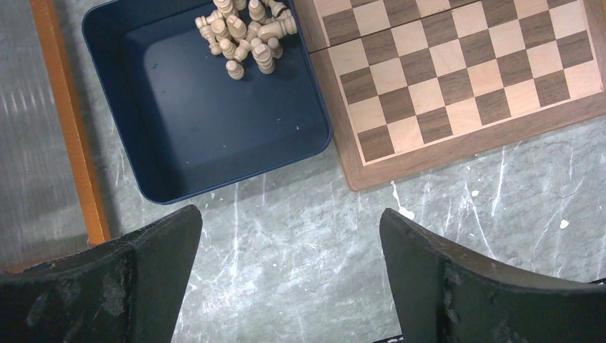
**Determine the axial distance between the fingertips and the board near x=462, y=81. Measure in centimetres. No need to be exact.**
Around 18 centimetres

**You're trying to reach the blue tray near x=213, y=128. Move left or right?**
Left

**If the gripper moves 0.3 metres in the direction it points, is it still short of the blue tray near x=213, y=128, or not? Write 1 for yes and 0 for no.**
0

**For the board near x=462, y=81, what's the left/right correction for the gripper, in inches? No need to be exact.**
Right by 6 inches

